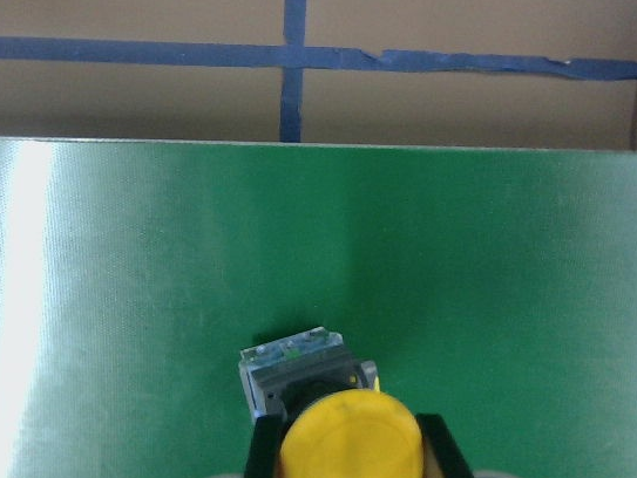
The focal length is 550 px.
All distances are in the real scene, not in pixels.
The distance of the spot at (x=25, y=409) from the spot at (x=336, y=277) is about 5.0 inches.
The distance of the spot at (x=377, y=9) from the spot at (x=630, y=172) is about 5.2 inches.
The distance of the spot at (x=524, y=175) from the spot at (x=426, y=214) is about 1.5 inches.
The distance between the lens and the spot at (x=377, y=9) is 10.1 inches.
